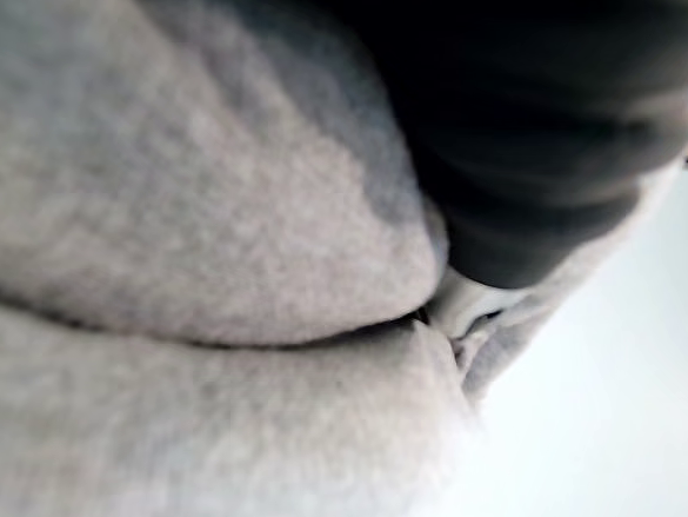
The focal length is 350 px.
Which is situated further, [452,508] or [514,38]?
[452,508]

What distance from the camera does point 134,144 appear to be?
0.05 meters

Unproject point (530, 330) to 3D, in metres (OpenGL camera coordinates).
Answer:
(0.049, -0.019, -0.092)

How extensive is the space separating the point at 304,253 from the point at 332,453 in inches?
1.81

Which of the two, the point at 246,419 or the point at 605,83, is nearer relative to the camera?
the point at 605,83

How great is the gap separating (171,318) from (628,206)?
84 millimetres

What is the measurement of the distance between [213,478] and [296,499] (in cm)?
1.9

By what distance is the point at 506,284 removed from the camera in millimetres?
76

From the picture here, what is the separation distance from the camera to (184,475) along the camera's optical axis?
0.05m

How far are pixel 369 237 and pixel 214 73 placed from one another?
0.04 meters

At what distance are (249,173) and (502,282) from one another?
55 millimetres

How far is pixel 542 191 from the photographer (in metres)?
0.06

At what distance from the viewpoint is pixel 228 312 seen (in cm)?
7.1

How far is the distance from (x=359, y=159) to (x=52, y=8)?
0.138ft

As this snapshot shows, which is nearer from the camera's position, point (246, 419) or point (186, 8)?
point (186, 8)

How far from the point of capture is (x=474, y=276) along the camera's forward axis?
2.95 inches

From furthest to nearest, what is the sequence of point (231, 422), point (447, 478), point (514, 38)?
1. point (447, 478)
2. point (231, 422)
3. point (514, 38)

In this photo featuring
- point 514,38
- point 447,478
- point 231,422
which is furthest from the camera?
point 447,478

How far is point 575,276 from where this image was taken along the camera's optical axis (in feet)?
0.27

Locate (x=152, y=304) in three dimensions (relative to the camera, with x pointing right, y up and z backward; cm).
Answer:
(-3.1, -0.7, -5.9)

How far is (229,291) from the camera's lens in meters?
0.06

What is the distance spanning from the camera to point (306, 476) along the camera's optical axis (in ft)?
0.24

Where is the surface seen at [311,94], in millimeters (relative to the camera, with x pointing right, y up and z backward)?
(-5, 25, -55)
